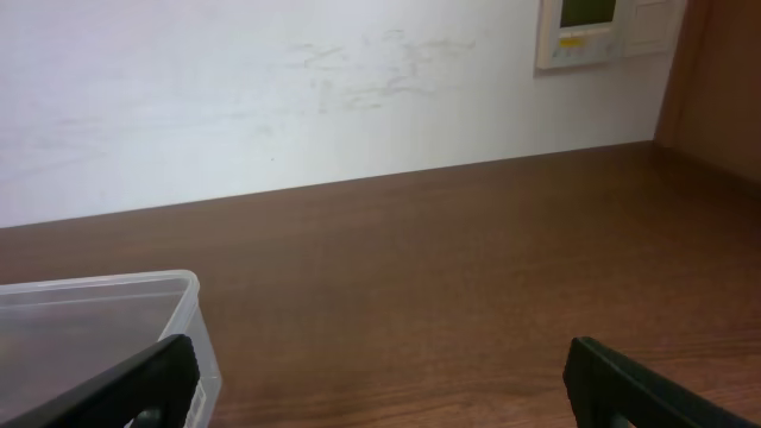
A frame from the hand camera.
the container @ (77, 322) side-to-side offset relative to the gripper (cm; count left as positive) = 21.6
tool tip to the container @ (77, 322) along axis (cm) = 14.4
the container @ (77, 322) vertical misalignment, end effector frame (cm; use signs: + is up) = -11.5
